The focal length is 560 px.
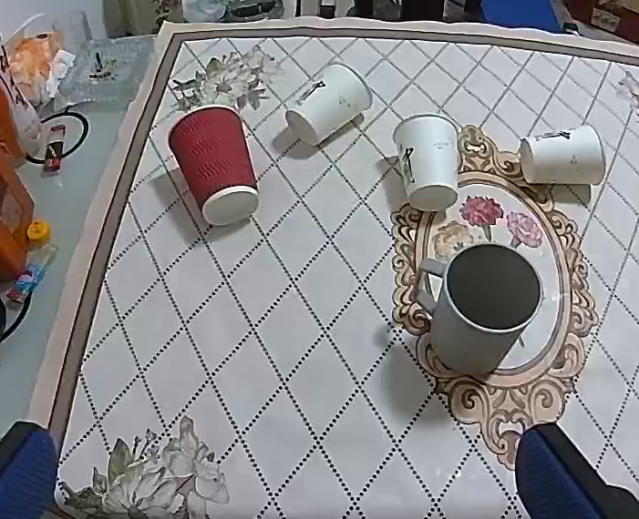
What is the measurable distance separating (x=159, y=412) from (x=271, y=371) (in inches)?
4.44

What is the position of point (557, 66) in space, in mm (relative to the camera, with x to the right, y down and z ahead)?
(368, -293, 769)

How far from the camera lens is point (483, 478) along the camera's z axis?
0.45 metres

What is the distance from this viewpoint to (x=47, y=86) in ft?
2.41

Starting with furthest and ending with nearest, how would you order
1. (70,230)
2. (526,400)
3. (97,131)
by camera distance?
1. (97,131)
2. (70,230)
3. (526,400)

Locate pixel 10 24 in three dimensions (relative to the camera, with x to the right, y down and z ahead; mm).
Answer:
(-524, -409, 795)

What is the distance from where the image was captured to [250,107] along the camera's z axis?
720 millimetres

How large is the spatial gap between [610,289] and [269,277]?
0.37m

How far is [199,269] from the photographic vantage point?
580 millimetres

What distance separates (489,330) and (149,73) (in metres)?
0.61

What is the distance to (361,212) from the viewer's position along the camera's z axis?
2.025 feet

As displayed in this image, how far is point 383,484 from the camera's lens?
453 millimetres

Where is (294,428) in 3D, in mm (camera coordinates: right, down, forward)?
(-21, 151, 484)

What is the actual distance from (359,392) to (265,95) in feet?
1.41

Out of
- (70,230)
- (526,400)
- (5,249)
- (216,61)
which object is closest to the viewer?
(526,400)

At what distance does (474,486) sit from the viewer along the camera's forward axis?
44.8 centimetres

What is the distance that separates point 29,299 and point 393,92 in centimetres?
53.0

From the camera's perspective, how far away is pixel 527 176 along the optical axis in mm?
632

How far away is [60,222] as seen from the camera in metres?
0.63

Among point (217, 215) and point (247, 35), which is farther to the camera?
point (247, 35)

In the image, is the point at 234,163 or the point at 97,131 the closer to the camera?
the point at 234,163

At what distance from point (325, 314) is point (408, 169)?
0.18m

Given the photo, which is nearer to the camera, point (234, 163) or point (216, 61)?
point (234, 163)
